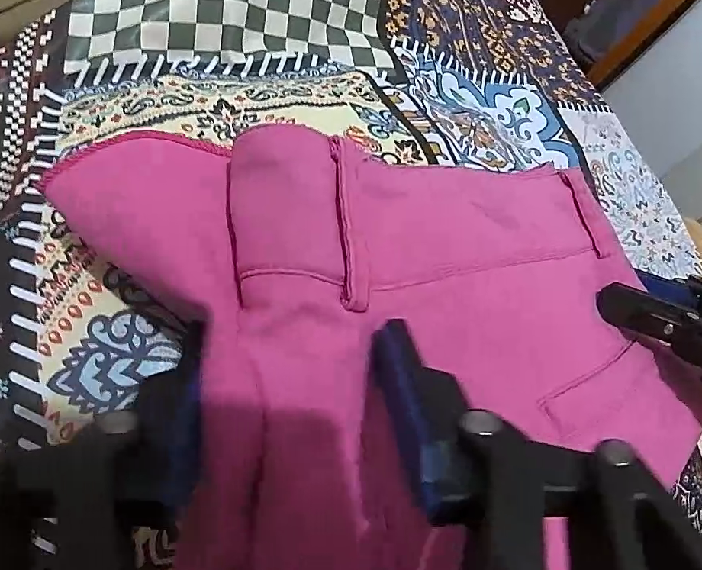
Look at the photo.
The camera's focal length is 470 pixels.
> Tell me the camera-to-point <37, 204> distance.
0.143 m.
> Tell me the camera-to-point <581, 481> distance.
0.071 m.
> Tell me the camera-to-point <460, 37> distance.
0.359 m.
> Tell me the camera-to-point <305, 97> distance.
0.208 m.
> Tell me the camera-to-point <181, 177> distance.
0.130 m.
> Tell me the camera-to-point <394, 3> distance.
0.288 m.
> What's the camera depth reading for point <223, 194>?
0.133 m.
